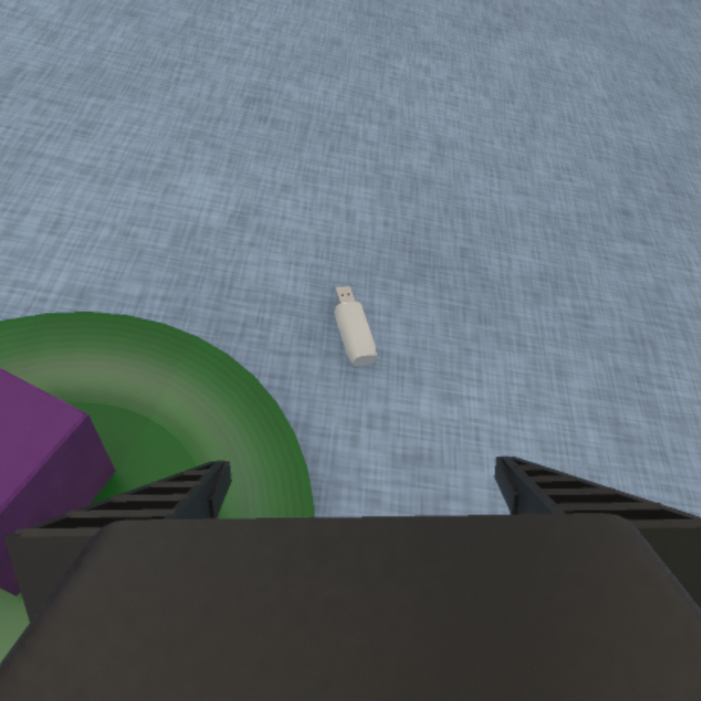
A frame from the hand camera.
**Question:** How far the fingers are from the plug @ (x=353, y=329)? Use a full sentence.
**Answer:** Distance from the claw tips to the plug @ (x=353, y=329) is estimated at 11.3 cm.

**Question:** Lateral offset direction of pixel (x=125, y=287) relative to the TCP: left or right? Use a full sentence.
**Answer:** With respect to the fingers, pixel (x=125, y=287) is located on the left.

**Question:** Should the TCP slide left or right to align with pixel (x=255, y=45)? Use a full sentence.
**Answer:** To bring the tool in line with pixel (x=255, y=45), nudge it left.

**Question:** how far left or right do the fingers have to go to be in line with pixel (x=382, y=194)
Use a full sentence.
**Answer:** The lateral offset of pixel (x=382, y=194) from the gripper fingertips is 1.5 cm to the right.

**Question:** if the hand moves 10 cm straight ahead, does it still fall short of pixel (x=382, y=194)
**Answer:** yes

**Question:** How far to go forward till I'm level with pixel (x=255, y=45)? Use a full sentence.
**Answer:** The forward distance from the fingertips along the gripper's pointing direction to pixel (x=255, y=45) is 32.7 cm.

